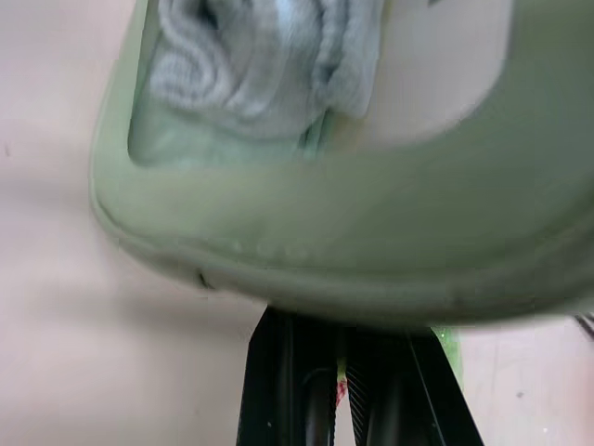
From where the picture was taken, the spot at (69, 317) is about 12 cm away.
The real-world distance between the spot at (69, 317) and the spot at (521, 282) is approximately 14 cm.
The estimated depth of the spot at (491, 251) from the camera is 9 cm.
The spot at (521, 282) lies at roughly 8 cm from the camera.
The spot at (124, 329) has a depth from the camera of 13 cm.
